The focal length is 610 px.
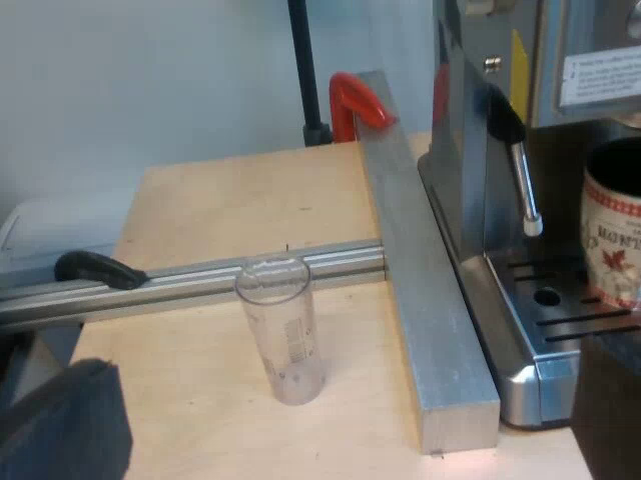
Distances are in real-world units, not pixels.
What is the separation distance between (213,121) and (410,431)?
1.007 metres

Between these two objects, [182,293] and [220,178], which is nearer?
[182,293]

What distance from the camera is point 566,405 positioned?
397 millimetres

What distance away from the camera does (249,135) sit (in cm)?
131.5

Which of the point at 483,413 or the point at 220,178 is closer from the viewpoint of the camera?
the point at 483,413

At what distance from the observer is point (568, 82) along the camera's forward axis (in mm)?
285

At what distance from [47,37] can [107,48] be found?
113mm

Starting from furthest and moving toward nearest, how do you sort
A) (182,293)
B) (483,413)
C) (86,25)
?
(86,25) > (182,293) > (483,413)

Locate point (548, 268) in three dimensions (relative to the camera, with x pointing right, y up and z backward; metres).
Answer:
(0.166, -0.010, -0.462)

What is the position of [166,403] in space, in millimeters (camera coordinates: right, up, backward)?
(-124, -114, -467)

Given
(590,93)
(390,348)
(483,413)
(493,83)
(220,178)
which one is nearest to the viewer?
(590,93)

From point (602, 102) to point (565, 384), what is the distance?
0.183 m

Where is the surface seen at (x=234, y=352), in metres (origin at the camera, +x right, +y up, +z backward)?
(-0.077, -0.080, -0.501)

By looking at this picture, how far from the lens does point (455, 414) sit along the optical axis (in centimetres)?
37.9

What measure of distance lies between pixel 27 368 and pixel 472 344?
0.385 metres

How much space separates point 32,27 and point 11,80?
0.407 feet

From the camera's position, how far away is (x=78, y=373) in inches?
4.23

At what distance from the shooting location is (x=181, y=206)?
0.693m

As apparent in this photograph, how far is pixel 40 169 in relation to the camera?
134.1 cm

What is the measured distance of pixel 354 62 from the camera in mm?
1270

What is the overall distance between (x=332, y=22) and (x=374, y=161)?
70.5cm

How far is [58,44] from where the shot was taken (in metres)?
1.191

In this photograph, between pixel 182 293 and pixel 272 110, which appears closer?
pixel 182 293
